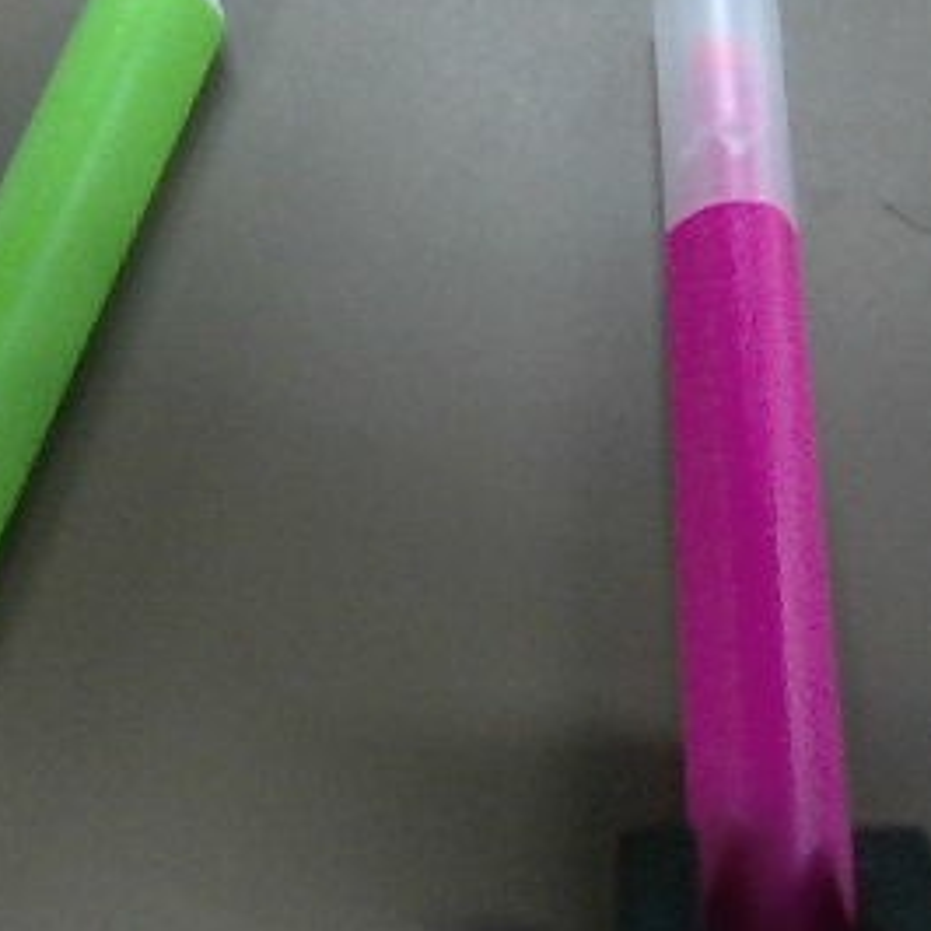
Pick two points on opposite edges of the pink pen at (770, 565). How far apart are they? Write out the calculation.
True size ≈ 1.4 cm
Edges: (681, 573), (824, 561)
Apparent size = √((824 - 681)² + (573 - 561)²) = 144 px
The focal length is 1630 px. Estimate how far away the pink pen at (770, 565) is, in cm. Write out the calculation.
Distance from the camera = focal length · true size / apparent size = 1630 · 1.4 / 144 = 15.8 cm
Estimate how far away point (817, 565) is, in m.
0.166
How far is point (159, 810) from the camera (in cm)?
16.6
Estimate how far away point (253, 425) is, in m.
0.184
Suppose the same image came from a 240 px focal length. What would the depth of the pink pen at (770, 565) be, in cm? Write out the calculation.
Distance from the camera = focal length · true size / apparent size = 240 · 1.4 / 144 = 2.3 cm
